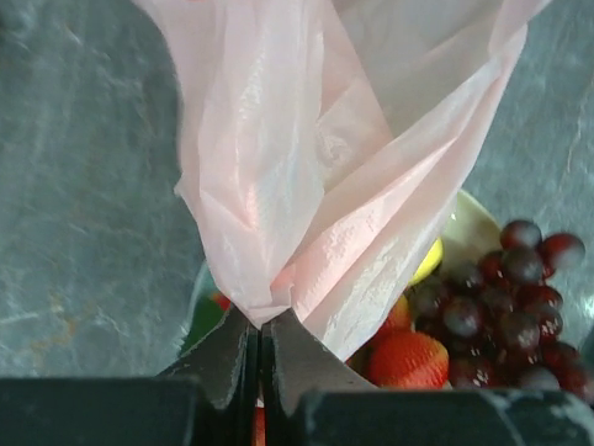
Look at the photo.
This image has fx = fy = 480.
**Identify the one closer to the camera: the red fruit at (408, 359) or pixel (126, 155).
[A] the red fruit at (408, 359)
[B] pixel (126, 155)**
A

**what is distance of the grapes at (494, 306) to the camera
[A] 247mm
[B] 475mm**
A

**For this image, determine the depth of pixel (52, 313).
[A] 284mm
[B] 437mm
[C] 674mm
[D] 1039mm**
A

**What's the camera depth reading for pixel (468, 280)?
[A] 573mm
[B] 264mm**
B

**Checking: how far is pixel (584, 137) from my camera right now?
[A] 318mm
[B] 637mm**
A

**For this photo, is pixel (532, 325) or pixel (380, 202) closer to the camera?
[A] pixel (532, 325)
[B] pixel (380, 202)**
B

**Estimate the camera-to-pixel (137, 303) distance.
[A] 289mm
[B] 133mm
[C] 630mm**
A

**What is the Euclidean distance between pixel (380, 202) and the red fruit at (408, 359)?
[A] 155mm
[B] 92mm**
B

